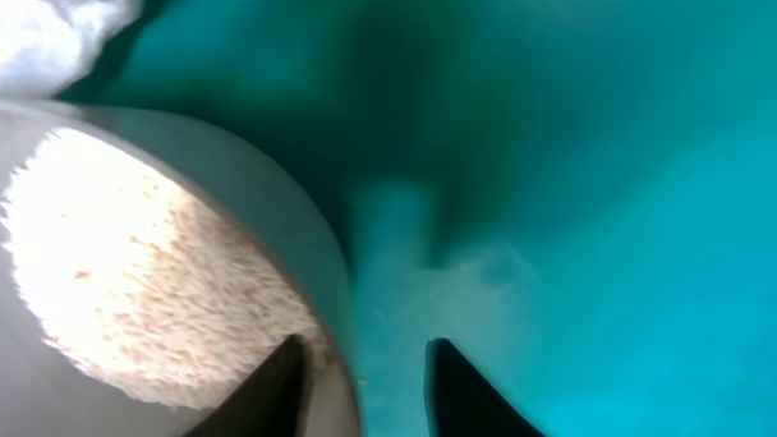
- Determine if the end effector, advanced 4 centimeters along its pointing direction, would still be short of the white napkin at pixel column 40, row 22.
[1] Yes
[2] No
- 2
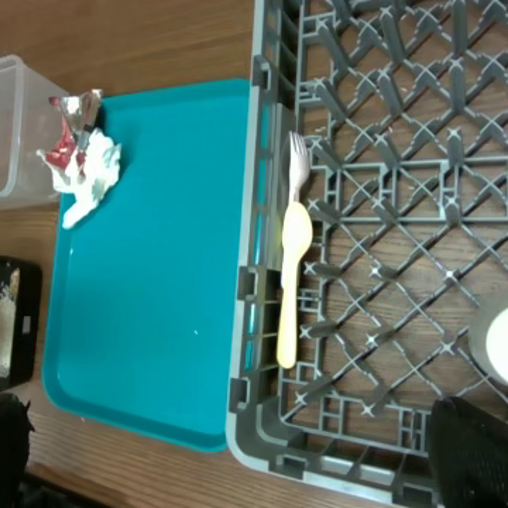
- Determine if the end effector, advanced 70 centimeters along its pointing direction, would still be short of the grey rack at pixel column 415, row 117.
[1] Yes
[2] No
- 2
